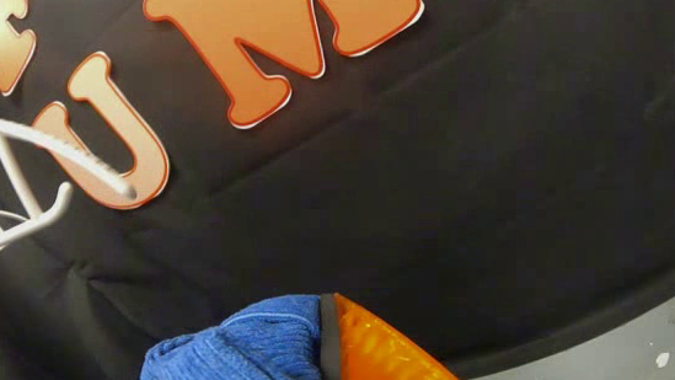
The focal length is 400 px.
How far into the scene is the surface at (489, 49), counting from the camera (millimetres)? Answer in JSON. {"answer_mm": 553}
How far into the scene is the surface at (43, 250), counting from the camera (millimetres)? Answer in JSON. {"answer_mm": 660}
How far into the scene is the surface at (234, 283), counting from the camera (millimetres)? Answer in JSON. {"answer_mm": 780}
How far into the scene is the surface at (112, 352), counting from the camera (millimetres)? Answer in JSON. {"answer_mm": 724}
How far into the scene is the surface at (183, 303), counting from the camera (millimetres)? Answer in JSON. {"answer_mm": 801}
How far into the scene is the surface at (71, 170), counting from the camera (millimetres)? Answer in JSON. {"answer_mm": 661}
